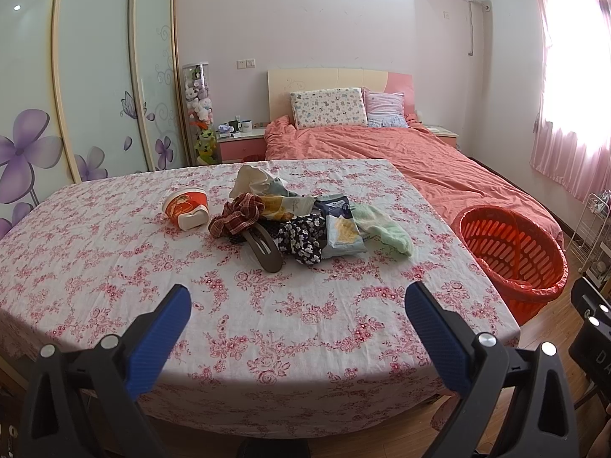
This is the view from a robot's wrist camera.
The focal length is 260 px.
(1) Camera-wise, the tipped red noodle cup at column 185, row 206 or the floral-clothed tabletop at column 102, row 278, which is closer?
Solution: floral-clothed tabletop
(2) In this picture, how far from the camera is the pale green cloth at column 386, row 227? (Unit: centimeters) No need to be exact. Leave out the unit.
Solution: 37
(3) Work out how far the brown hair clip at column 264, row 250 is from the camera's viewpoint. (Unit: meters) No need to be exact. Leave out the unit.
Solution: 0.35
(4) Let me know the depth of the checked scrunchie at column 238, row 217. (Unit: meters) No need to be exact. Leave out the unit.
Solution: 0.38
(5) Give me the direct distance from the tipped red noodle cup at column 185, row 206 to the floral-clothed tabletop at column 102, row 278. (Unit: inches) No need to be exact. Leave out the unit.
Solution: 8
